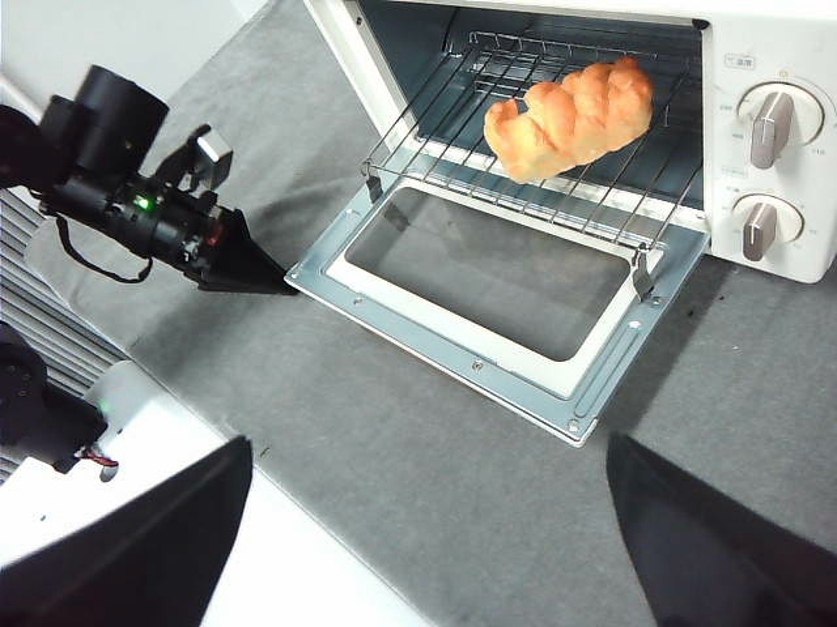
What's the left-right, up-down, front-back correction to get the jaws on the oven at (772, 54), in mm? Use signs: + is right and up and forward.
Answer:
145, 83, 169
